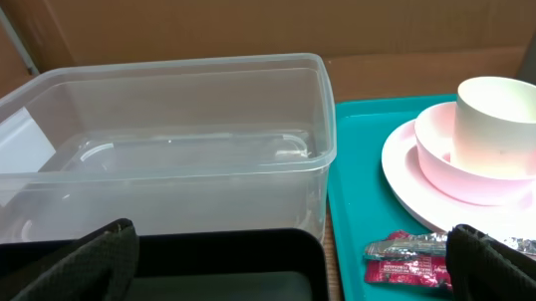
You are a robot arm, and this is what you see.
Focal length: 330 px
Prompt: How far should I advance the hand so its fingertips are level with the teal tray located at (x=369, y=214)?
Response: 16 cm

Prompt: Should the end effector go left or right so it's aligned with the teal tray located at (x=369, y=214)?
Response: right

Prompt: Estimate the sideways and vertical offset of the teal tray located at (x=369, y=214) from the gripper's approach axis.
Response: 7 cm right; 13 cm down

